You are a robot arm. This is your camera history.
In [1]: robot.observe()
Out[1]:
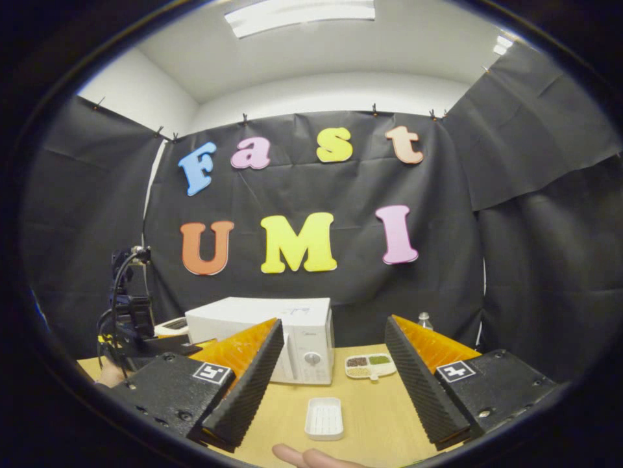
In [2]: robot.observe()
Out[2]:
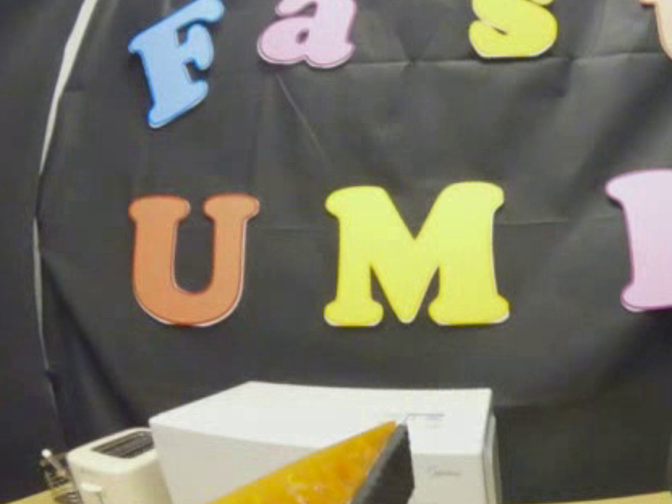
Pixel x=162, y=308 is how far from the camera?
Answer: 109.7 cm
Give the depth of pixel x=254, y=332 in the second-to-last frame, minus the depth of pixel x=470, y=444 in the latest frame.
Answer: -39.3 cm
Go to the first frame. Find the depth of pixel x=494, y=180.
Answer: 65.3 cm
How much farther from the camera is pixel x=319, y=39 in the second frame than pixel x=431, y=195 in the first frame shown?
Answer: 17.9 cm
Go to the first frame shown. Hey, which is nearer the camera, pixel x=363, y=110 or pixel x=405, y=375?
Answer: pixel x=405, y=375
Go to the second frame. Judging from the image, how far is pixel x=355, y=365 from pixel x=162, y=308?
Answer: 44.6 cm
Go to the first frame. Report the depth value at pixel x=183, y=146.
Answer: 111.0 cm
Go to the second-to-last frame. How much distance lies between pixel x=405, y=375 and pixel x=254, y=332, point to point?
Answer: 10.2 cm
